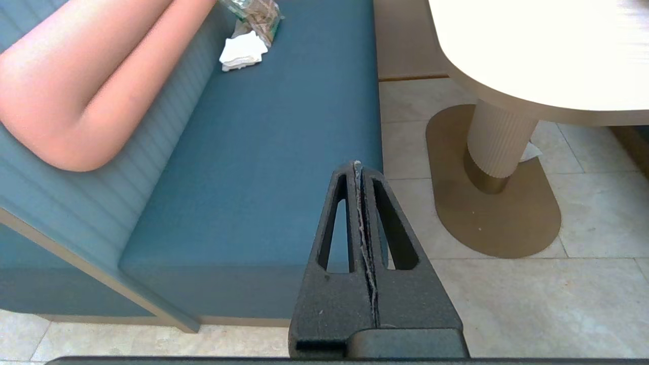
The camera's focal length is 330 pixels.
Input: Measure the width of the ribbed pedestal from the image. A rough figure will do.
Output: about 406 mm
